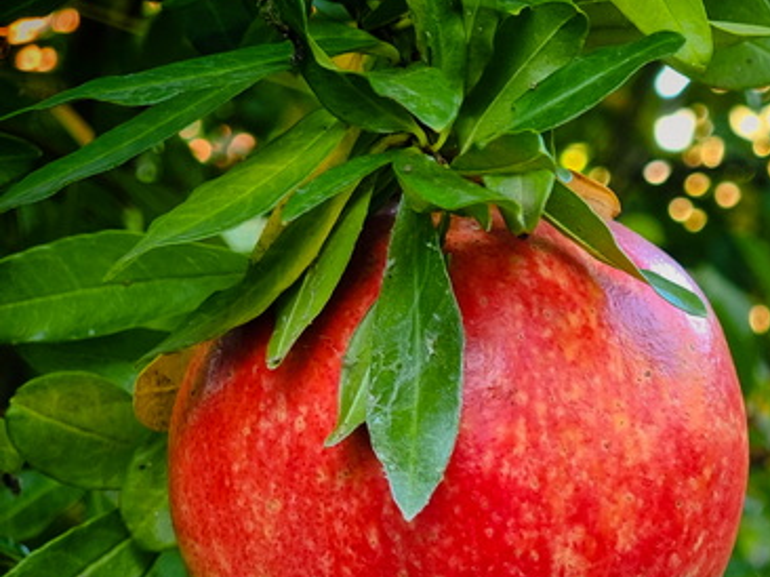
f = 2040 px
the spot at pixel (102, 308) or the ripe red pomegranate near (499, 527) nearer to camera ripe red pomegranate near (499, 527)
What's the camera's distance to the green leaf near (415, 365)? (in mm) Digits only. 297
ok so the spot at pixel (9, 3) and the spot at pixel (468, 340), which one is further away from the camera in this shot spot at pixel (9, 3)
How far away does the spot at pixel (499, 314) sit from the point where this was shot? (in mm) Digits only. 311
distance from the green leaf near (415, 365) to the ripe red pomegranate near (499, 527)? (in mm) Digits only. 27
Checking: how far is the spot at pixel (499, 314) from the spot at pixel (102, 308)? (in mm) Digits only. 83
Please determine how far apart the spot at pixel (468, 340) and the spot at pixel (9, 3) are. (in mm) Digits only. 115
